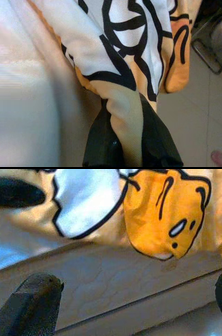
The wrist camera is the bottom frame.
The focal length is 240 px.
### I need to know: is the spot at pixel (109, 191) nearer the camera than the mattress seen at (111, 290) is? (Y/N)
Y

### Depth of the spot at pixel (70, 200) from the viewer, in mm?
The spot at pixel (70, 200) sits about 290 mm away.

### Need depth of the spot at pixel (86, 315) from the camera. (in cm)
Around 48.2 cm.

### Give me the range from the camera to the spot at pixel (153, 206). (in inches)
That's 11.5 in.

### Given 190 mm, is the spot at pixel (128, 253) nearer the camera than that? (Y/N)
N

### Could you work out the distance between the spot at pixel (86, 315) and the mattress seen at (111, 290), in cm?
It's about 9.4 cm.

